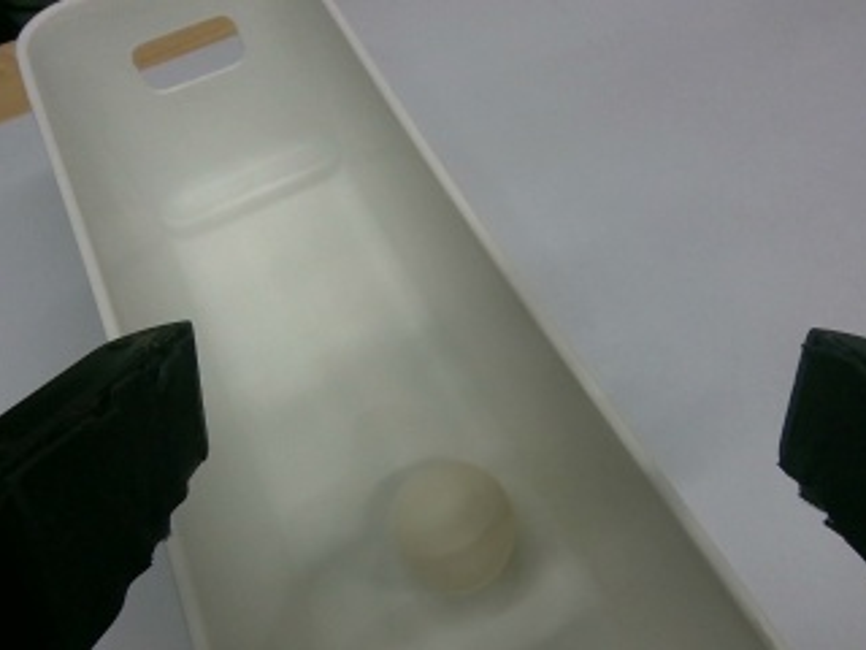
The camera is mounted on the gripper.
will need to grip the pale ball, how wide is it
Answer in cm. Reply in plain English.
About 4.4 centimetres.
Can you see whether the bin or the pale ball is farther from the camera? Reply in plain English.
I think the pale ball.
